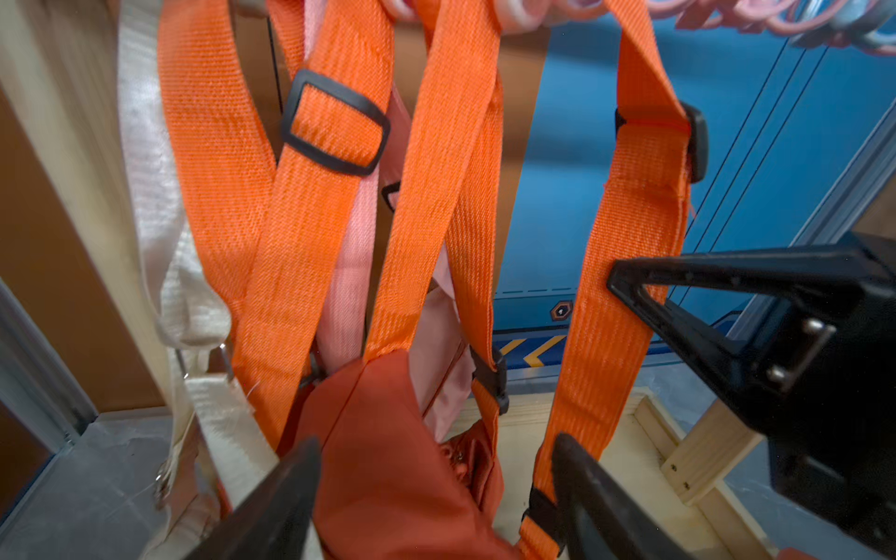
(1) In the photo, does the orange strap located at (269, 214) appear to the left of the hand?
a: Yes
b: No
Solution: a
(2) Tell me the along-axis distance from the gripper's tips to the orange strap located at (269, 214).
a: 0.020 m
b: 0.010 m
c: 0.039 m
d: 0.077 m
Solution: d
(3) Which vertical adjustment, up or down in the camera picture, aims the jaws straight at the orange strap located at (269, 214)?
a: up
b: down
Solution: a
